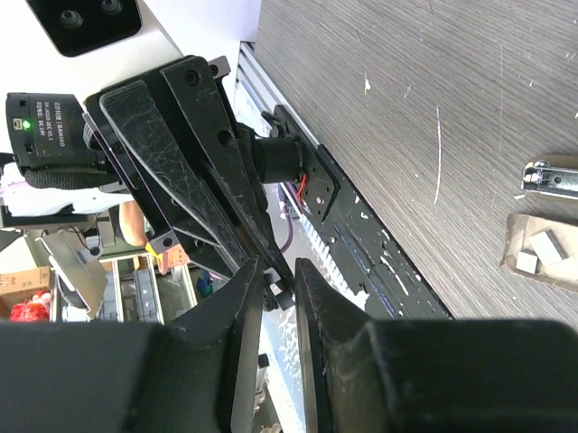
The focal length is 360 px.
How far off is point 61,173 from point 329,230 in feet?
1.010

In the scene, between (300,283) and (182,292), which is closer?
(300,283)

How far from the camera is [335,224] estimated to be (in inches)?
17.61

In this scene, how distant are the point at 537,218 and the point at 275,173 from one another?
0.312 metres

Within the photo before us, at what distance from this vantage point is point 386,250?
1.201 feet

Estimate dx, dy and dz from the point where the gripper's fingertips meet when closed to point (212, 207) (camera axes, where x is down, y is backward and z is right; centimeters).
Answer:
(-2.4, -1.4, -3.1)

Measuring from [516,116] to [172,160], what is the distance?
21.8 centimetres

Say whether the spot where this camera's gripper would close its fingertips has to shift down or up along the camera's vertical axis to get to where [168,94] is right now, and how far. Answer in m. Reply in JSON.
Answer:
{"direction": "up", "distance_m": 0.079}

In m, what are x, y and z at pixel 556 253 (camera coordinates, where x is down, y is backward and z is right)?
(0.020, -0.213, 0.165)

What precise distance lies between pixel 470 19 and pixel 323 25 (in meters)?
0.208

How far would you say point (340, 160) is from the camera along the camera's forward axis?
0.422 meters

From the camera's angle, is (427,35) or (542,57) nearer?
(542,57)

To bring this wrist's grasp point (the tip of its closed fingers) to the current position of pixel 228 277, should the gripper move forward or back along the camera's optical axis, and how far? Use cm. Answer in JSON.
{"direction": "forward", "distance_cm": 3.7}

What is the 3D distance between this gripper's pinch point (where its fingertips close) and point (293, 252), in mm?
428

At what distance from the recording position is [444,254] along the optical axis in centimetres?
29.9

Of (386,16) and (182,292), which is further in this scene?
(182,292)

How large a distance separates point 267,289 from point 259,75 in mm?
535

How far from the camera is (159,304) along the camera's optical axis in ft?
12.028

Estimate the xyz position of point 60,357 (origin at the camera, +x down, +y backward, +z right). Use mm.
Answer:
(13, -32, -20)

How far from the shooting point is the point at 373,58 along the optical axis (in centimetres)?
34.7

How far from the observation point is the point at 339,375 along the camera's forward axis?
52mm

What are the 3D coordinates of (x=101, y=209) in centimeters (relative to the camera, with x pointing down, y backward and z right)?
(-1.5, -49.5, -25.6)

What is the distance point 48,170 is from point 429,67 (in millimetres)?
296

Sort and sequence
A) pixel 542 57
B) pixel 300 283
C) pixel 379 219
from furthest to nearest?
pixel 379 219 → pixel 542 57 → pixel 300 283

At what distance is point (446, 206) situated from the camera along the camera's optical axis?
291 mm

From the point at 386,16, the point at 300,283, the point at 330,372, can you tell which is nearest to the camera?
the point at 330,372

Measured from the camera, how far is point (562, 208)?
0.699 feet
